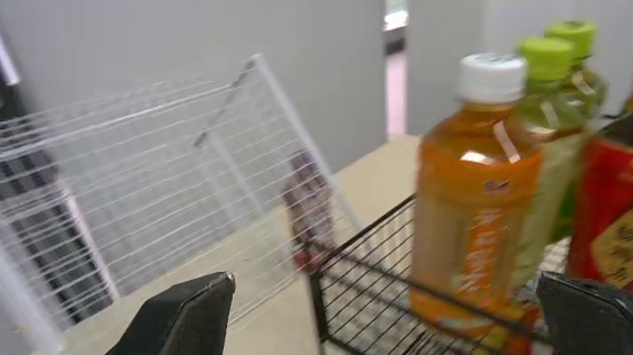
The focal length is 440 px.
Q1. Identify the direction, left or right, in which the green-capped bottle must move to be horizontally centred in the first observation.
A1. left

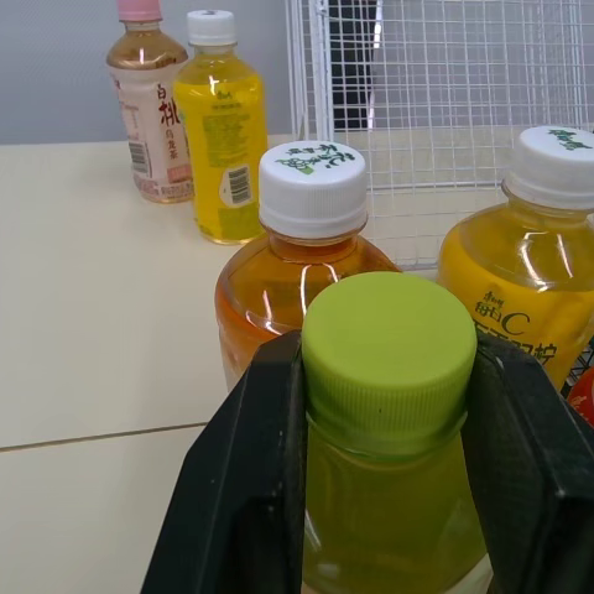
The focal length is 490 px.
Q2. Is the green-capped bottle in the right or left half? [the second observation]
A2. right

